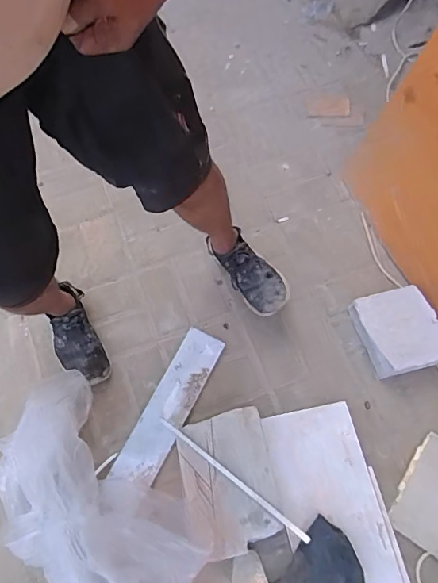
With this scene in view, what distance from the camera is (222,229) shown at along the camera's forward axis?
1.092 meters

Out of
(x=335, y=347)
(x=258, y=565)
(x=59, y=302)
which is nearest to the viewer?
(x=258, y=565)

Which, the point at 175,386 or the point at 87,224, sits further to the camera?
the point at 87,224

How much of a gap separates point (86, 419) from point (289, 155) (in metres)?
0.965

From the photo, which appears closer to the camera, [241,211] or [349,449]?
[349,449]

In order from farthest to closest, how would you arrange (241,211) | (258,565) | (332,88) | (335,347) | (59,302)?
(332,88) → (241,211) → (335,347) → (59,302) → (258,565)

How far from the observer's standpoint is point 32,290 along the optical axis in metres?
0.697

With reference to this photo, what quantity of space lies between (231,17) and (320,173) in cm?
70.3

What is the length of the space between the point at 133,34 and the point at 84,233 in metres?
0.861

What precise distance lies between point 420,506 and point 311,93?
121.2 centimetres

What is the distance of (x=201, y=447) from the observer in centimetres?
98.3

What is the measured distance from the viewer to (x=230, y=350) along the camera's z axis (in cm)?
115.3

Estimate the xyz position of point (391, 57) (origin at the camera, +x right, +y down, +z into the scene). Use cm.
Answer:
(57.3, -78.0, 156.5)

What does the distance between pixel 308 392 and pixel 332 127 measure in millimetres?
810

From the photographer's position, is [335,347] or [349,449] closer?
[349,449]

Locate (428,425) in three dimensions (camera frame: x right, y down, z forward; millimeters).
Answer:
(493, 320, 1084)

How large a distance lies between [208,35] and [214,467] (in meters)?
1.389

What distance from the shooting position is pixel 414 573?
95.2cm

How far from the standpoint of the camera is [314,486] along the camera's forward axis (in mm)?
993

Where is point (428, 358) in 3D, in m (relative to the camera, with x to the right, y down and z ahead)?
(0.483, 0.156, 1.062)

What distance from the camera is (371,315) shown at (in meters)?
1.117

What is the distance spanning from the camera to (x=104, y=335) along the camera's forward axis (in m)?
1.149

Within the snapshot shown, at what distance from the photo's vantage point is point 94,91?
566 millimetres
